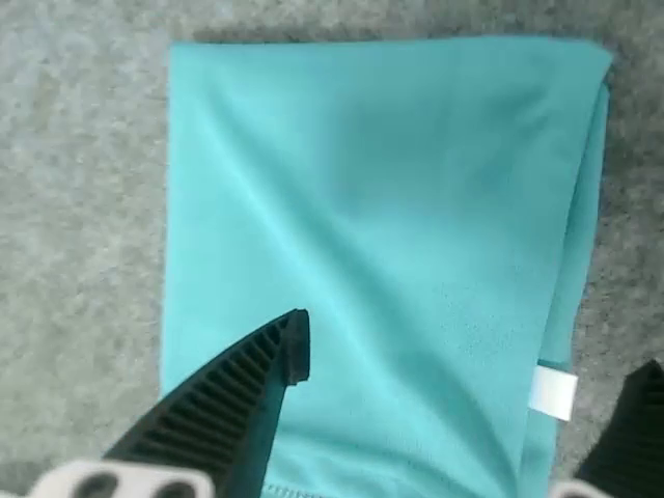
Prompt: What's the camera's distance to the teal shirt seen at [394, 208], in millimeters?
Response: 173

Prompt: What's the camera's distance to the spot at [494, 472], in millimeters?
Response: 177

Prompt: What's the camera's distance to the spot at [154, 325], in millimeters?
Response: 208

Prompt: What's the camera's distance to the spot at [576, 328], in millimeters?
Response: 162

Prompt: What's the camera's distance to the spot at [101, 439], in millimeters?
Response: 224

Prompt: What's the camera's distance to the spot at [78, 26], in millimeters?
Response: 197

